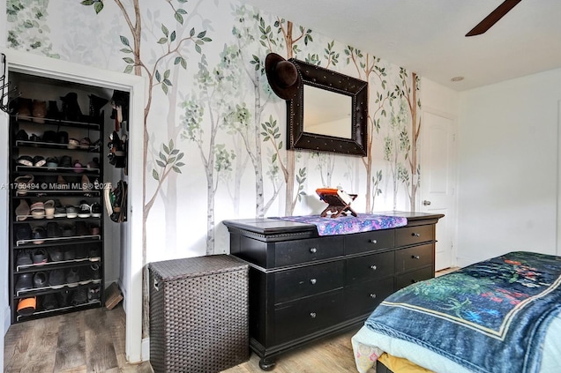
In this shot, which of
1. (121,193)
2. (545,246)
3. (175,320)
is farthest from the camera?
(545,246)

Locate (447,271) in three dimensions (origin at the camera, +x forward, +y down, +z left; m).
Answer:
(4.13, 1.18, -2.32)

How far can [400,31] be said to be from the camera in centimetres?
271

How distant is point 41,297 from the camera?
271cm

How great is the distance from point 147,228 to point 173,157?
516 millimetres

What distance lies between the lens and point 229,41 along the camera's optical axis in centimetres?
231

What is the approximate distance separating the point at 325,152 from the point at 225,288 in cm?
160

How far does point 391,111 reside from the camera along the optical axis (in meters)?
3.48

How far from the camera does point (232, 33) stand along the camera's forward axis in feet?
7.61

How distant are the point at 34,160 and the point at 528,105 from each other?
5.49 m

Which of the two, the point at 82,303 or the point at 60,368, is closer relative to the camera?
the point at 60,368

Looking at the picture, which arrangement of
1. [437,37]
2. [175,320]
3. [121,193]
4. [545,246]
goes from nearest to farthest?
[175,320] → [121,193] → [437,37] → [545,246]

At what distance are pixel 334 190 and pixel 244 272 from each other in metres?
1.05

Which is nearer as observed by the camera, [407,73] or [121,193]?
[121,193]

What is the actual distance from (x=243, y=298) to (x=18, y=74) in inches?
112

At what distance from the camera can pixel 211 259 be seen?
2.08 meters

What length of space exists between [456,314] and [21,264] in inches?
129

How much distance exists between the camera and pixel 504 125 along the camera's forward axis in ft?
12.7

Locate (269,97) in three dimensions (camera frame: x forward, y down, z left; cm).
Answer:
(252, -75, 9)

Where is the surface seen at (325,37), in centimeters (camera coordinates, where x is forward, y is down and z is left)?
(284, -142, -43)

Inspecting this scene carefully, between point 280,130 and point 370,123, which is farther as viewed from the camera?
point 370,123

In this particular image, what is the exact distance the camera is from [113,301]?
9.44 feet

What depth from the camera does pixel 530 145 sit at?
3.68m
